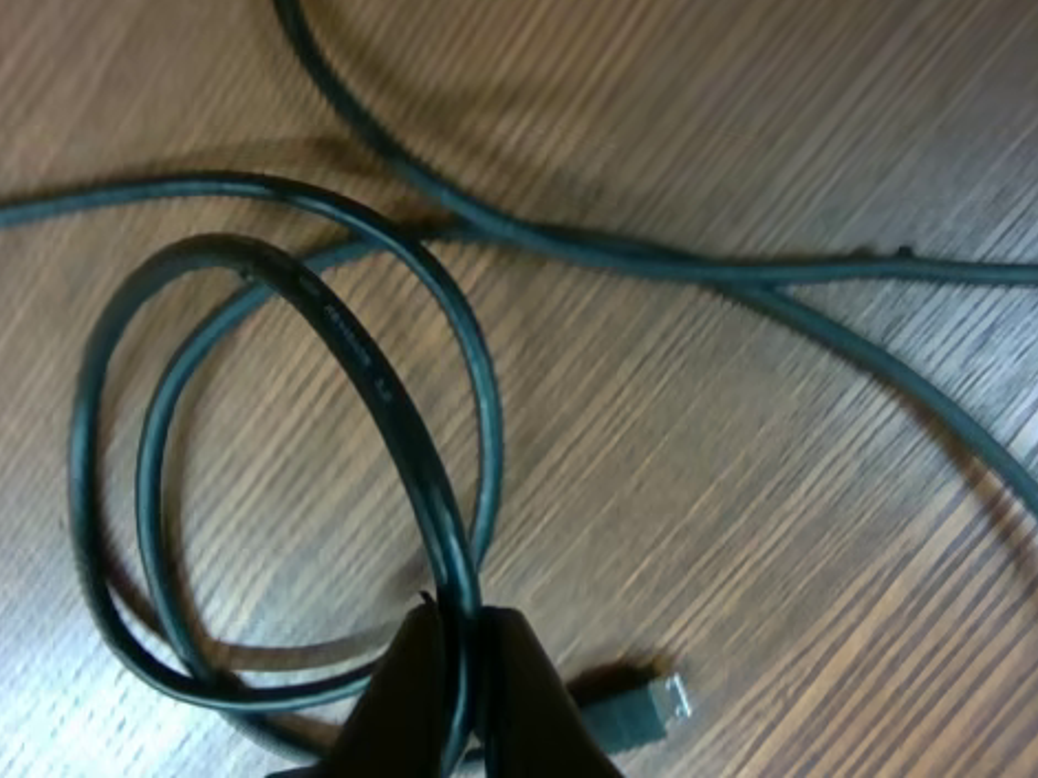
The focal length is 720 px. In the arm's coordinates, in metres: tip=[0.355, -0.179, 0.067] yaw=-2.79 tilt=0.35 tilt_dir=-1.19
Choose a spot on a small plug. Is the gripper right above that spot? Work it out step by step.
Small plug: pixel (646, 701)
Where the gripper would land: (474, 503)
Error right in the image ≈ 0.042 m
Error up in the image ≈ -0.048 m
Image right, in the arm's axes = (cos(yaw), sin(yaw)) = (cos(-2.79), sin(-2.79)) = (-0.939, -0.344)
Image up, in the arm's axes = (-sin(yaw), cos(yaw)) = (0.344, -0.939)
Move = error right * image right + error up * image up = 0.042 * (-0.939, -0.344) + (-0.048) * (0.344, -0.939) = (-0.056, 0.031) m
New position = tip + move = (0.355, -0.179) + (-0.056, 0.031) = (0.299, -0.148) m
Length of the move = sqrt((-0.056)^2 + 0.031^2) = 0.064 m
Lined up (within 0.02 m)? 0.064 >= 0.02, so no
